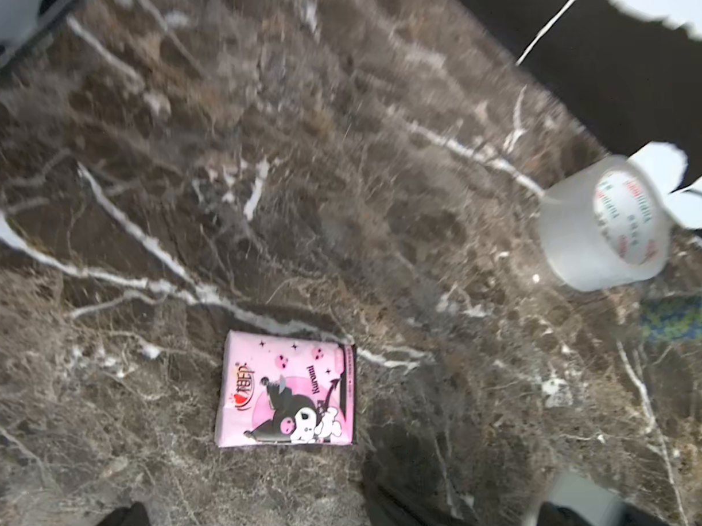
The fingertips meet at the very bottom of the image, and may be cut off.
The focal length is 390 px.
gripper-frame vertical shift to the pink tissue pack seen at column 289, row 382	Down by 0.036 m.
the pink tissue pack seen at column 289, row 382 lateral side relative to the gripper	Left.
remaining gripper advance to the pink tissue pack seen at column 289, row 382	0.100 m.
